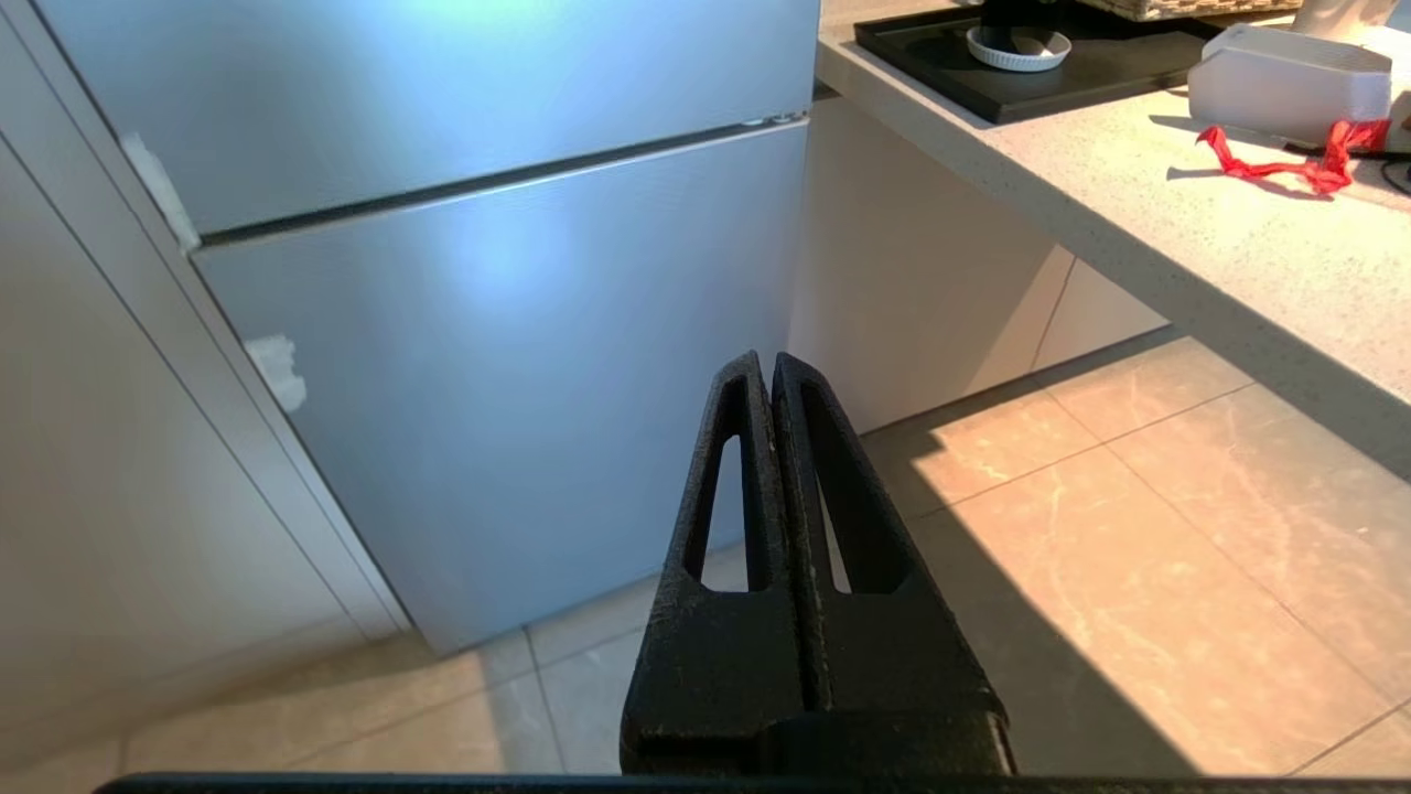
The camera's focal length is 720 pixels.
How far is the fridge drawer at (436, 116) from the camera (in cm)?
62.1
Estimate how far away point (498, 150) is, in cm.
67.2
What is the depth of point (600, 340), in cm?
86.2
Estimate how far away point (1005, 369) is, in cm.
146.2
